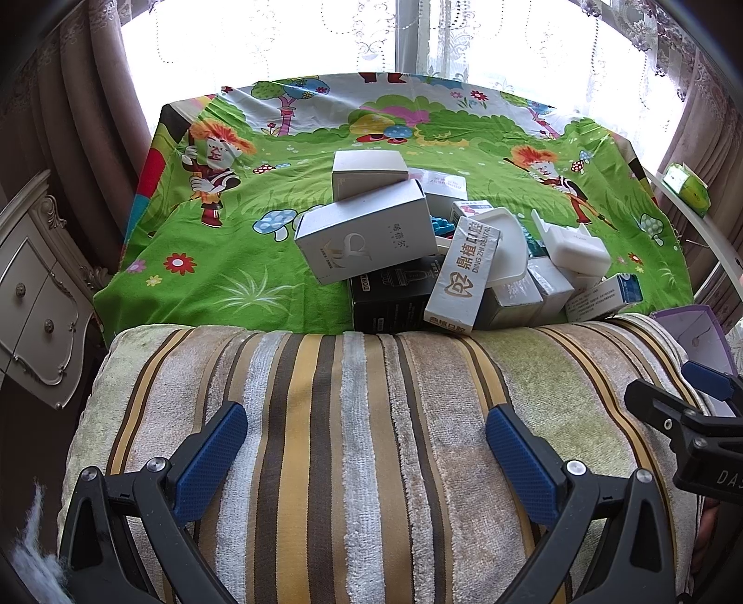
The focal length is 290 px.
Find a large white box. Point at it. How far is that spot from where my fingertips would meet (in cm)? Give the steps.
Where the fingertips would meet: at (365, 396), depth ≈ 13.1 cm
Large white box: at (383, 227), depth ≈ 16.3 cm
Forward = object depth − fingertip depth = 16.3 − 13.1 = 3.2 cm
Right of the fingertips ≈ 1.0 cm
Down from the fingertips ≈ -9.0 cm
Distance = √(forward² + right² + down²) = √(3.2² + 1.0² + (-9.0)²) = 9.6 cm
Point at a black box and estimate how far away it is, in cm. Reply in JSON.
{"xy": [388, 298], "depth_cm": 18.2}
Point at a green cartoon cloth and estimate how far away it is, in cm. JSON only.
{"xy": [228, 181], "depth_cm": 36.1}
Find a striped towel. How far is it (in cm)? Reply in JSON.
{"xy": [365, 487], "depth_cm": 8.5}
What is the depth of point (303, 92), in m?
0.445
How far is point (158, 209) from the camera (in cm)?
27.4
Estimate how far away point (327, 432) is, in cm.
10.3
